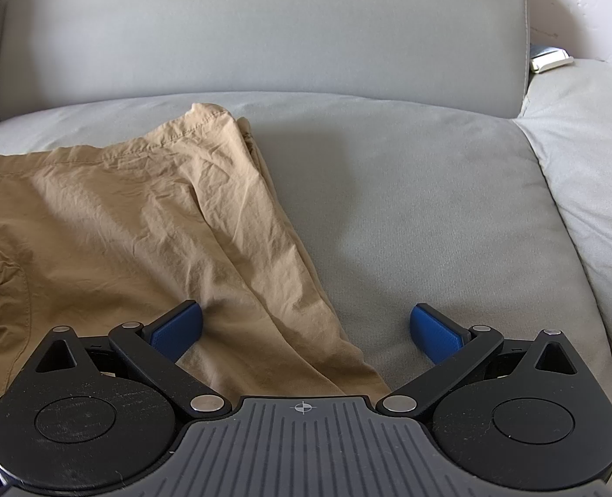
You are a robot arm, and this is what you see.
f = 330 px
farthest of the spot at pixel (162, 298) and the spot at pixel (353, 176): the spot at pixel (353, 176)
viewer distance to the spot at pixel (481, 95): 27.7 cm
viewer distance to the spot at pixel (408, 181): 20.2 cm
